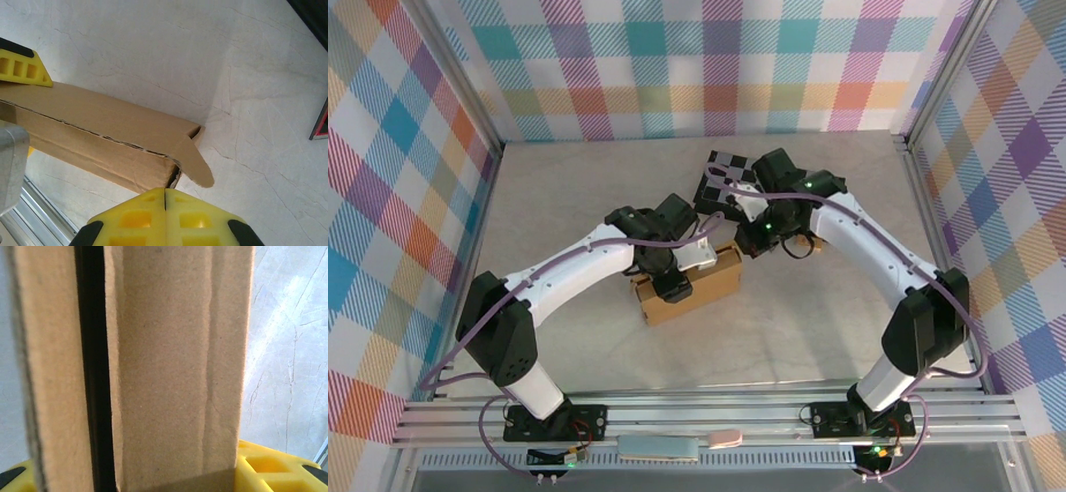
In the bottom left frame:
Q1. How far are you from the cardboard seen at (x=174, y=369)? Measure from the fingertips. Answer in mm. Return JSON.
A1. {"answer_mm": 53}

